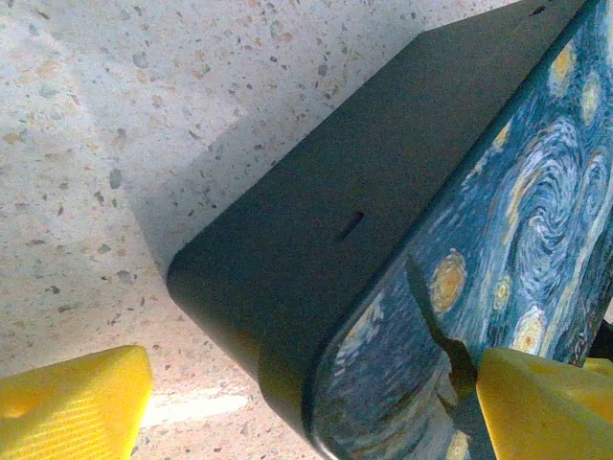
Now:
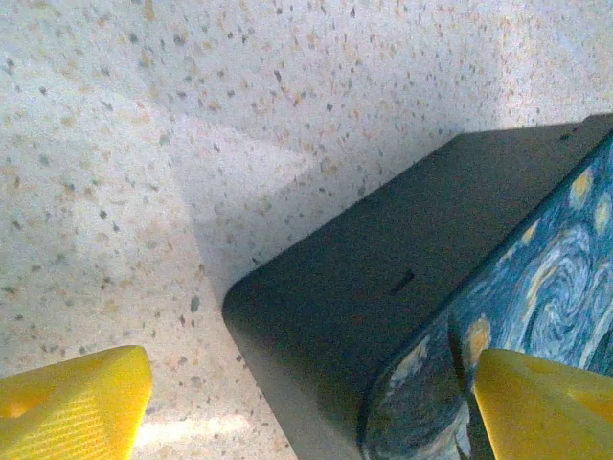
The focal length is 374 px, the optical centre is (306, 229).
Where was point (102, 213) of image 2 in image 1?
out of view
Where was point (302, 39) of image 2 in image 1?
out of view
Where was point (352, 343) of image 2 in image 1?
moved
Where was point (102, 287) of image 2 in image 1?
out of view
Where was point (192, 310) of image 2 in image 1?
[113, 187]
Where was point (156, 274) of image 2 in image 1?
[58, 133]
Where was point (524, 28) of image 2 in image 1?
out of view
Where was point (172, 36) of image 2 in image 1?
out of view
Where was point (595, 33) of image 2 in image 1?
out of view
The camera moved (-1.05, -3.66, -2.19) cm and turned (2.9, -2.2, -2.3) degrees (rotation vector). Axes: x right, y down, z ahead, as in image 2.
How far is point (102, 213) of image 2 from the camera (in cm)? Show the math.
In image 1: out of view, so can't triangulate
Depth ≈ 10.8 cm
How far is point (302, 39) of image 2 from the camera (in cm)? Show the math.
In image 1: out of view, so can't triangulate
Depth ≈ 14.0 cm
